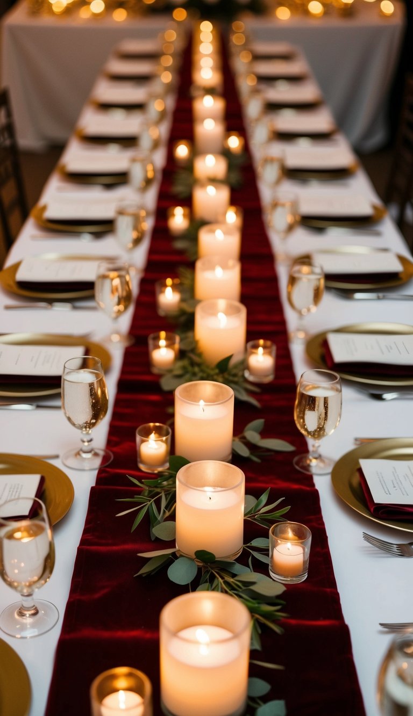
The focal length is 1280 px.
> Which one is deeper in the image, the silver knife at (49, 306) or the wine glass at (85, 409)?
That's the silver knife.
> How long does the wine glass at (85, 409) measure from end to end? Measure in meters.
0.222 m.
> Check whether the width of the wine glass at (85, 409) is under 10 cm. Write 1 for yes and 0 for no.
1
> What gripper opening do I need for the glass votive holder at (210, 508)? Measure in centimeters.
I'd estimate 11.6 cm.
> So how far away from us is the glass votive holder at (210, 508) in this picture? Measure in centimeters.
The camera is 219.4 cm from the glass votive holder at (210, 508).
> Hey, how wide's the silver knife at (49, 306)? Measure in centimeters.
Around 1.6 cm, I'd say.
